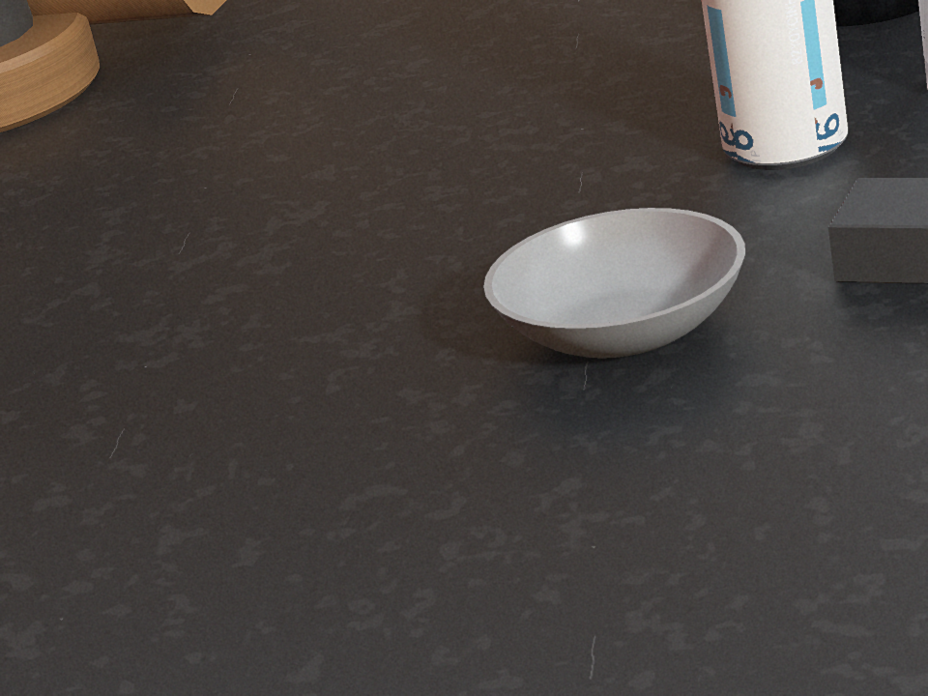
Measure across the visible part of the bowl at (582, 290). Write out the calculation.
True span ≈ 9.1 cm
Edges: (495, 308), (742, 258)
Span in pixels = √((742 − 495)² + (308 − 258)²) = 252 px
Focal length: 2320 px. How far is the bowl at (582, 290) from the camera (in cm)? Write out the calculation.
Depth = focal length × true span ÷ span in pixels = 2320 × 9.1 ÷ 252 = 83.8 cm
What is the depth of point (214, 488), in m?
0.813
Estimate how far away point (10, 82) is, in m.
1.173
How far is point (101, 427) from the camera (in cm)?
87.1
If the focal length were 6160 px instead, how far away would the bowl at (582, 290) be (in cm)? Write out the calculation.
Depth = focal length × true span ÷ span in pixels = 6160 × 9.1 ÷ 252 = 222.4 cm
